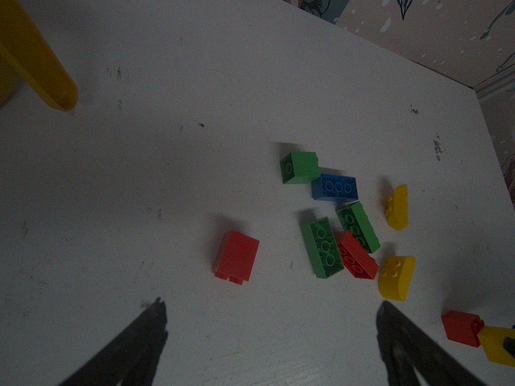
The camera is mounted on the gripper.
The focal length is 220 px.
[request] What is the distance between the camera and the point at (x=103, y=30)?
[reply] Around 249 millimeters.
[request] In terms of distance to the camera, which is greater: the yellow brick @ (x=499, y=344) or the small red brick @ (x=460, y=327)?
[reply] My answer is the small red brick.
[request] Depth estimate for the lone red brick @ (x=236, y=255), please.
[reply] I'd estimate 212 millimeters.
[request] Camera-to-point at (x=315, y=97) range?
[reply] I'd estimate 348 millimeters.
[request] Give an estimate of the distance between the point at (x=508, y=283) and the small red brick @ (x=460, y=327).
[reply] About 257 millimeters apart.
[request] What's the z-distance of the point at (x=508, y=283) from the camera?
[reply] It's 433 millimeters away.
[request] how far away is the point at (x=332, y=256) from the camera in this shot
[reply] 262 millimeters from the camera.
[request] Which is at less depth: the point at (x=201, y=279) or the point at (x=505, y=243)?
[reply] Closer: the point at (x=201, y=279)
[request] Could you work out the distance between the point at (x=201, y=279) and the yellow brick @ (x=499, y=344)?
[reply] roughly 394 millimeters
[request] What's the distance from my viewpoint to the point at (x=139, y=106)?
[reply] Approximately 243 millimeters.
